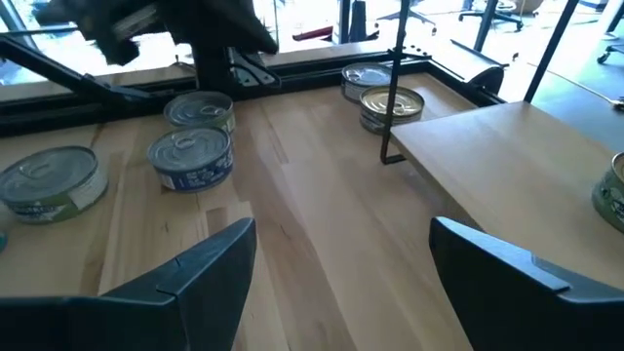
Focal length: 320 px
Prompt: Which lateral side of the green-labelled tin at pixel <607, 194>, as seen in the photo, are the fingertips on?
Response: Left

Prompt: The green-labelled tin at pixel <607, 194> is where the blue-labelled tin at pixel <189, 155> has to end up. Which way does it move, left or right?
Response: Right

